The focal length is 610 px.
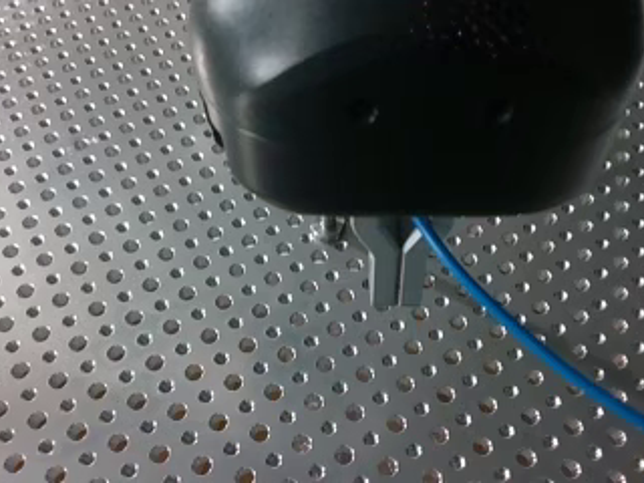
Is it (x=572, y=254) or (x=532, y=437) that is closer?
(x=532, y=437)

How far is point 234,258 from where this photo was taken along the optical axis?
33.4 centimetres

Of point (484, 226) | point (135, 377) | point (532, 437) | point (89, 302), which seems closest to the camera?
point (532, 437)

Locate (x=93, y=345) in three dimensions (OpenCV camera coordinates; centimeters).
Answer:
(-11.2, 5.1, 30.7)

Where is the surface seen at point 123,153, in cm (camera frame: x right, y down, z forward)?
(-11.8, -5.2, 37.5)

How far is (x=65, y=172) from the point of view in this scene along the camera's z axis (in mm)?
372

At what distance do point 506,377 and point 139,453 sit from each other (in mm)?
175

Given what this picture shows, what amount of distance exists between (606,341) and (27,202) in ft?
1.063

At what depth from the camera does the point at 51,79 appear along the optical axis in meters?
0.412

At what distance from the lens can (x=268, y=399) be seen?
29.2cm

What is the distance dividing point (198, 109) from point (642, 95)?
291mm

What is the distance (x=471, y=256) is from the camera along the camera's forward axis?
333mm

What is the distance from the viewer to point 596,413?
0.924 ft

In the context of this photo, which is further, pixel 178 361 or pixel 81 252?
pixel 81 252

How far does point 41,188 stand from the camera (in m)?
0.361

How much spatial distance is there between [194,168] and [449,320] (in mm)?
175

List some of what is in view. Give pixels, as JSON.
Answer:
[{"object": "blue cable", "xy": [540, 353]}]

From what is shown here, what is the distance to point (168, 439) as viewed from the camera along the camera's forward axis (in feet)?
0.918
